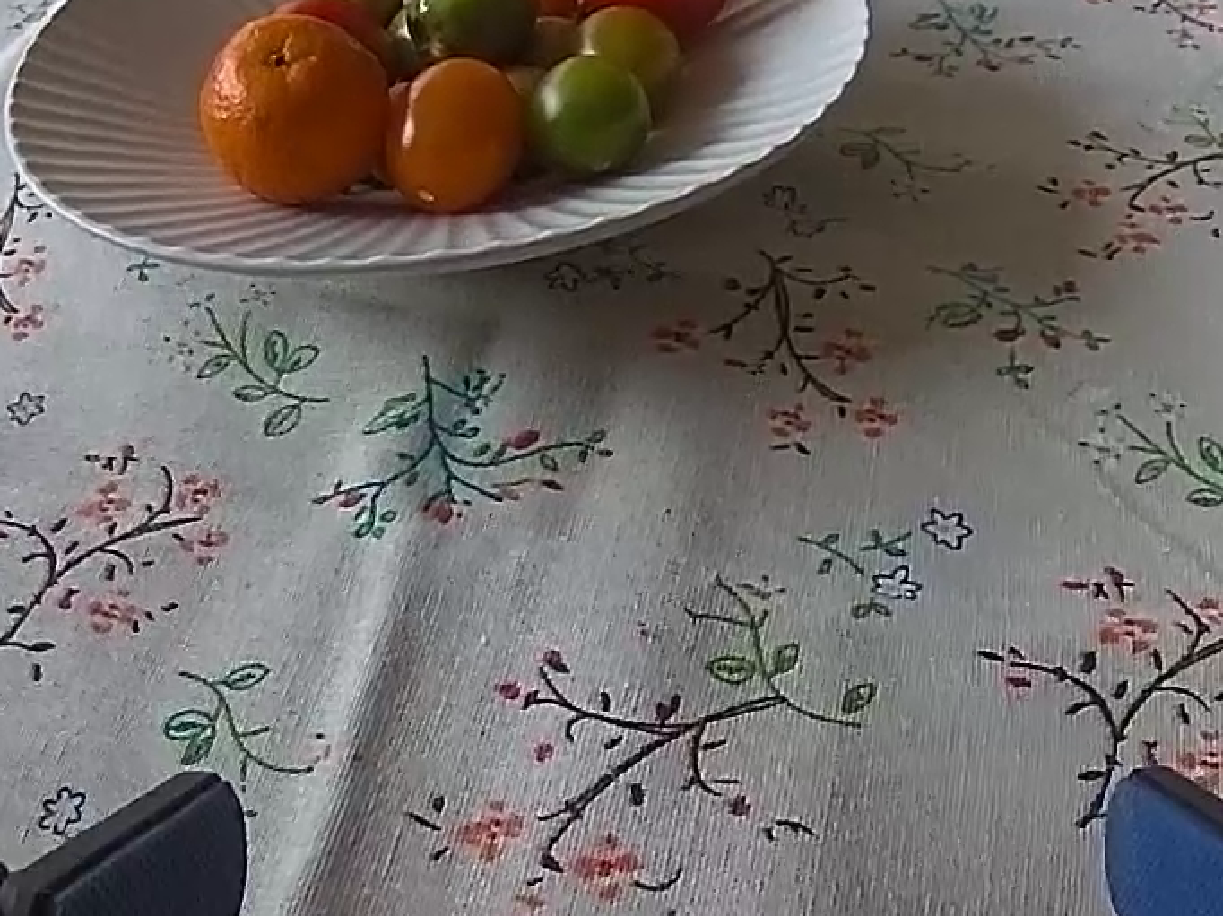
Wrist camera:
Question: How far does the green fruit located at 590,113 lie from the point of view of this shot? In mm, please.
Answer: 271mm.

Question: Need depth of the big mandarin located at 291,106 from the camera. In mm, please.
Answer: 258mm.

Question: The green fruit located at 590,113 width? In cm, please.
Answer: 2.5cm.

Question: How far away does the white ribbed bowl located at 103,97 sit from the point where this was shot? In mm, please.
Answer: 294mm.

